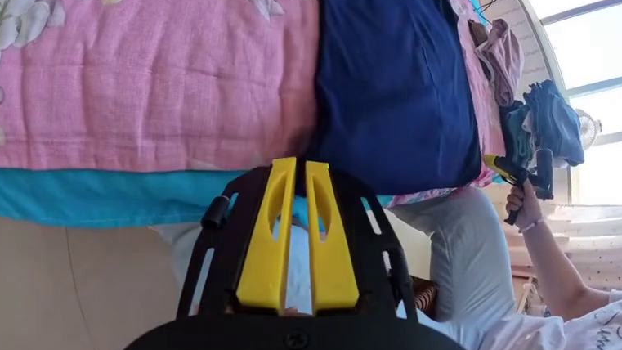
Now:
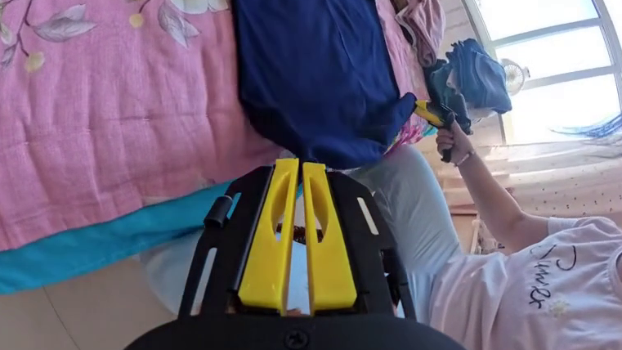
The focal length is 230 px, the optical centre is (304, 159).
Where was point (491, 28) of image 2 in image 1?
[566, 76]
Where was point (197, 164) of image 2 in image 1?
[257, 138]
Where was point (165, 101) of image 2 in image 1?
[238, 65]
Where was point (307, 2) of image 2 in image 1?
[392, 13]
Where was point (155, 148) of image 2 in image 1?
[216, 108]
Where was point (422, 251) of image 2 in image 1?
[475, 304]
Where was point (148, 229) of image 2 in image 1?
[184, 197]
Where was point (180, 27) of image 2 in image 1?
[266, 2]
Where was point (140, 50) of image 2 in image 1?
[223, 12]
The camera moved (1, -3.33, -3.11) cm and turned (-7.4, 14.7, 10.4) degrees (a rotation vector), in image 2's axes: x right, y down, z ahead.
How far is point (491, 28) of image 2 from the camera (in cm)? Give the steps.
In image 1: (566, 76)
Lens distortion: too large to triangulate
Estimated depth ≈ 131.8 cm
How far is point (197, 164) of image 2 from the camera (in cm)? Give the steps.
In image 1: (257, 138)
Lens distortion: too large to triangulate
Estimated depth ≈ 20.2 cm
